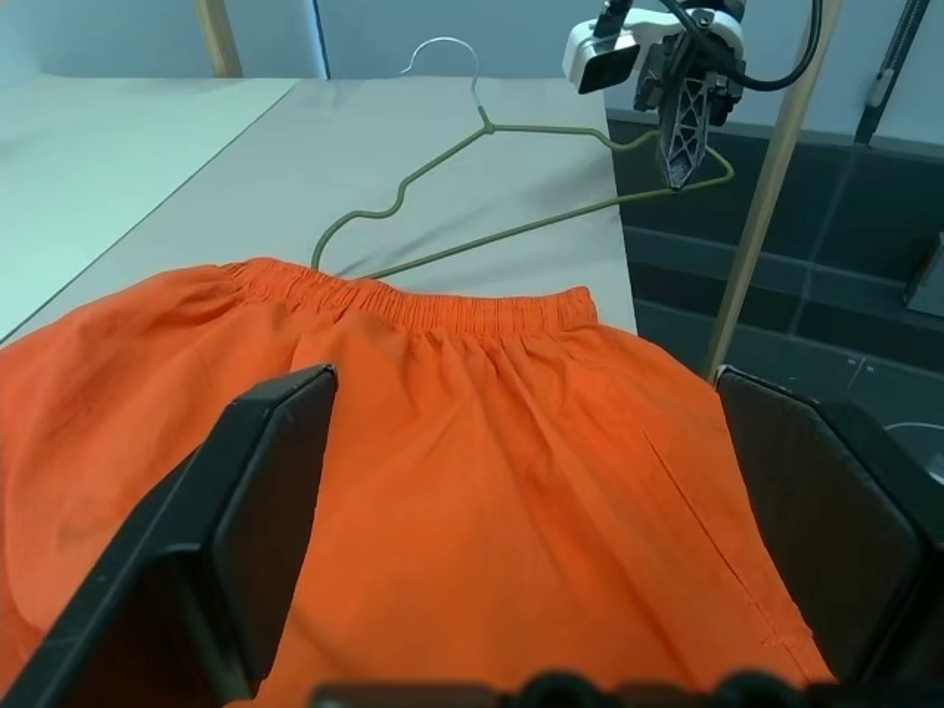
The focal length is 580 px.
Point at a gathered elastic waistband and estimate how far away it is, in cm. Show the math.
Position in the image: (276, 280)
Endpoints: (239, 285), (596, 318)
Apparent size = sqrt((596 - 239)**2 + (318 - 285)**2) = 359 px
Real size ~ 20.9 cm
Depth = focal length * real size / apparent size = 580 * 20.9 / 359 = 33.8 cm
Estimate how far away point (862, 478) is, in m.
0.07
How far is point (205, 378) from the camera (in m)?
0.28
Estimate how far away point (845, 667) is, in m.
0.07
